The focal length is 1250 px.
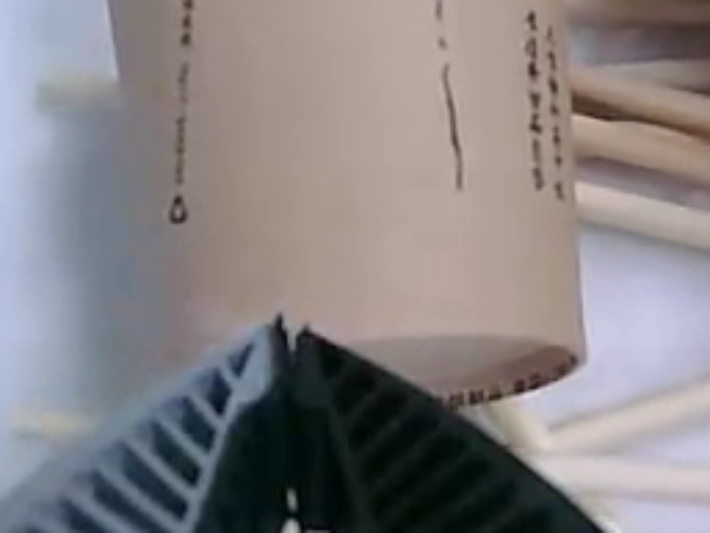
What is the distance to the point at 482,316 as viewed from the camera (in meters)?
0.128

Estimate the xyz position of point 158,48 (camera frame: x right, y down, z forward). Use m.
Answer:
(-0.022, -0.024, 0.136)

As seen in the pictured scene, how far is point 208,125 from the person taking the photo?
0.131 m

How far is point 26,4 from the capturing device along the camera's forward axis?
0.210 m

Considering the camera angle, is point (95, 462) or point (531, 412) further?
point (531, 412)

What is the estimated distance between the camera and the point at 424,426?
0.113 metres

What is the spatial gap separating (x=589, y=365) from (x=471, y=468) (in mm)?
72

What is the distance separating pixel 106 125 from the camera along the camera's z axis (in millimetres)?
202

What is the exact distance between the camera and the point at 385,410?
11.7cm

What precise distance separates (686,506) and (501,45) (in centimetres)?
7.2

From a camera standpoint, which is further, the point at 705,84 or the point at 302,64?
the point at 705,84

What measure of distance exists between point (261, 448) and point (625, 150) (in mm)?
85

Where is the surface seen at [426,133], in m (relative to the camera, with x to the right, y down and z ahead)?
(0.007, -0.013, 0.127)

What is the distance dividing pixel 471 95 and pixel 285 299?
0.092ft

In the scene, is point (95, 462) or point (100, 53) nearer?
point (95, 462)

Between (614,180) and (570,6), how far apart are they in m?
0.028

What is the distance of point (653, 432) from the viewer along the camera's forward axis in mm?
169

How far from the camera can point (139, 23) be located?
138mm

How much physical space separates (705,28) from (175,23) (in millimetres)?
90

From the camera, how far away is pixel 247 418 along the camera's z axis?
0.377ft

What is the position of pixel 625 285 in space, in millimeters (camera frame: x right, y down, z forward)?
(38, 3, 179)
